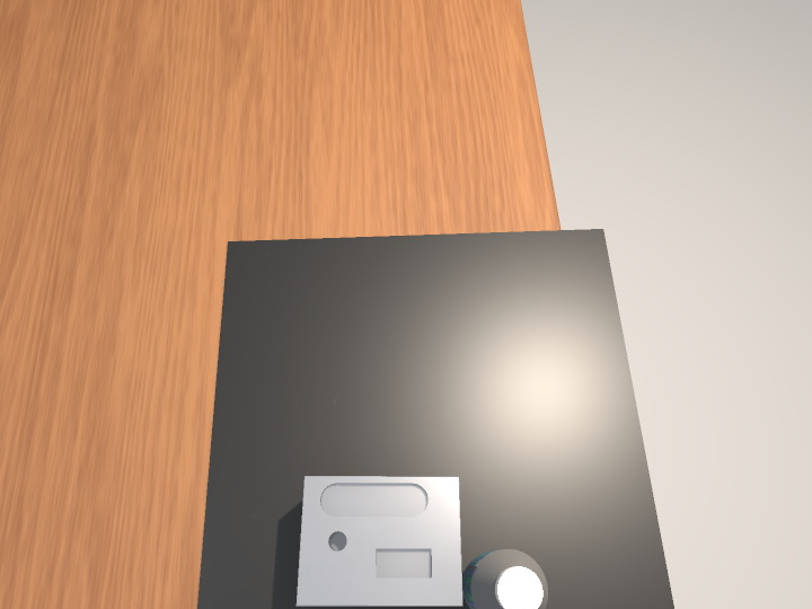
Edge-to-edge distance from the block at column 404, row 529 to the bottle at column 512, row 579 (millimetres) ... 6
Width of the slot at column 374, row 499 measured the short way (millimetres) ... 25
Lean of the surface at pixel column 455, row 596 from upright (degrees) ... 90
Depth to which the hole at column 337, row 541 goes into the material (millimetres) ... 20
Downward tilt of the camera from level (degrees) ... 67
